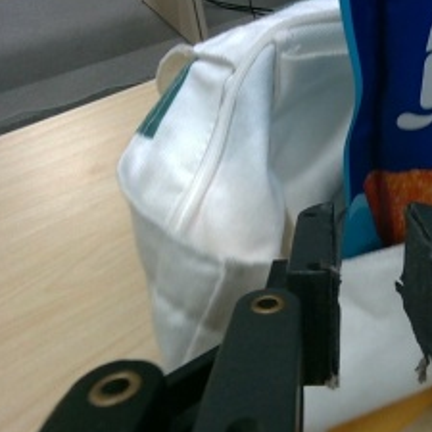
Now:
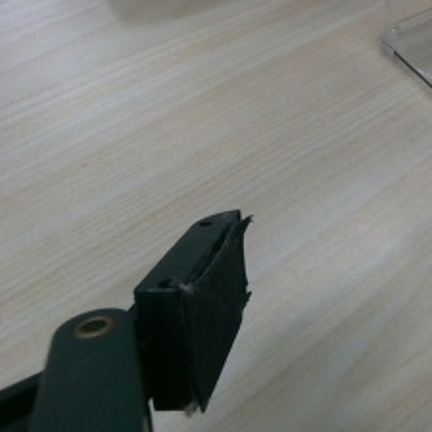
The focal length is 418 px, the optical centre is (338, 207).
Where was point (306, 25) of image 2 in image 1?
out of view
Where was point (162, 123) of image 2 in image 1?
out of view
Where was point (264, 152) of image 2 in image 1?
out of view
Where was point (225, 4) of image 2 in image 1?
out of view
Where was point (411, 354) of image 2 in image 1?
out of view
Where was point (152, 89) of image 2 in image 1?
out of view
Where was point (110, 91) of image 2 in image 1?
out of view
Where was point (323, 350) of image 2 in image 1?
out of view
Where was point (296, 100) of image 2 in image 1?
out of view
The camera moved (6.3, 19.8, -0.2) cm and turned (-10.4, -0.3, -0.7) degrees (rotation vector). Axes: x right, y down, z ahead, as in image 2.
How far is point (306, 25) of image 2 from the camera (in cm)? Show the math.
Same point in image 1: out of view, so can't triangulate
Depth ≈ 19.9 cm
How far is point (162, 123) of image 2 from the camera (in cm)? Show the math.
Same point in image 1: out of view, so can't triangulate
Depth ≈ 16.4 cm
